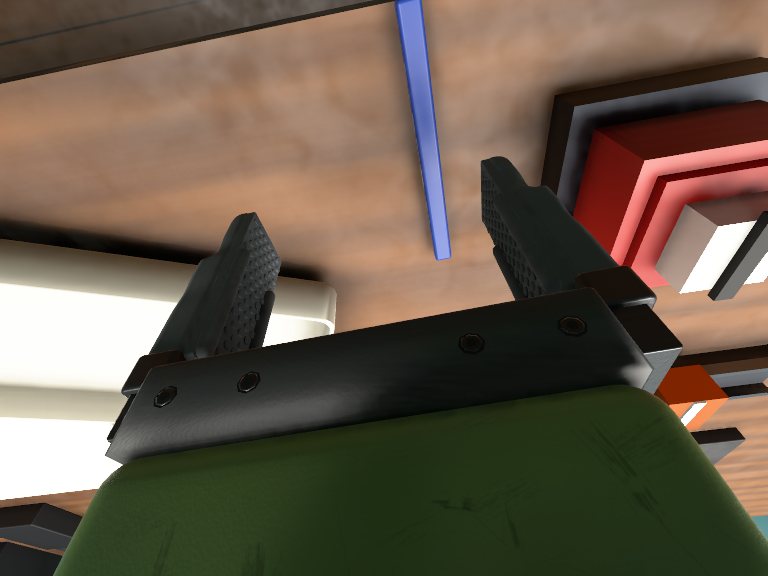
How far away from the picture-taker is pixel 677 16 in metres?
0.16

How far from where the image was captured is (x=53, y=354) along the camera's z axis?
276 mm

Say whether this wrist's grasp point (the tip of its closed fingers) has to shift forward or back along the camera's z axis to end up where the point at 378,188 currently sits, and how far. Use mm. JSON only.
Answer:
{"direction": "forward", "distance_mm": 56}

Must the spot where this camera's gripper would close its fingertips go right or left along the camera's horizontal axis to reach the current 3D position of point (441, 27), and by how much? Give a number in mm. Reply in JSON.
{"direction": "right", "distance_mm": 32}

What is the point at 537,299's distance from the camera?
6.6cm

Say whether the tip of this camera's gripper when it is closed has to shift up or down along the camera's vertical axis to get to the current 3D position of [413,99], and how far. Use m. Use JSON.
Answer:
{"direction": "up", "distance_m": 0.059}

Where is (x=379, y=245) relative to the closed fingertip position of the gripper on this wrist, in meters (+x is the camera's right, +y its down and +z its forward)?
(0.002, 0.003, 0.084)

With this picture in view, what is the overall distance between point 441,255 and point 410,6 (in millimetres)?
132

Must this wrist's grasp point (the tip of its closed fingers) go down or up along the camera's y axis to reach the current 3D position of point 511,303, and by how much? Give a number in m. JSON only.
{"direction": "down", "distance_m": 0.035}

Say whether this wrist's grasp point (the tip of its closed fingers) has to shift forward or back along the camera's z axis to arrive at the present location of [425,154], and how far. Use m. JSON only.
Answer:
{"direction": "forward", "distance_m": 0.033}

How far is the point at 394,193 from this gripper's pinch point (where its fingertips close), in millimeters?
65

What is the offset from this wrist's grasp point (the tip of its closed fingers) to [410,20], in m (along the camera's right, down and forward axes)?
(0.017, -0.081, -0.006)

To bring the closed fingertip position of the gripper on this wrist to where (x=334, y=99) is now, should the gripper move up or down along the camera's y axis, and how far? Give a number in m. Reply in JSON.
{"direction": "up", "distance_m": 0.063}

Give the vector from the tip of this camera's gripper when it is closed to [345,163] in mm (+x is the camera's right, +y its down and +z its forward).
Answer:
(-17, -39, 45)

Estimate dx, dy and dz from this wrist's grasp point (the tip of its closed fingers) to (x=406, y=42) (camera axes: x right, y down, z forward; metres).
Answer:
(0.015, -0.075, -0.001)

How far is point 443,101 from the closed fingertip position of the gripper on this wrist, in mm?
78

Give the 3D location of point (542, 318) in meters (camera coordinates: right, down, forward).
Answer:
(0.029, 0.006, 0.063)

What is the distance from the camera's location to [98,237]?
21.9 centimetres
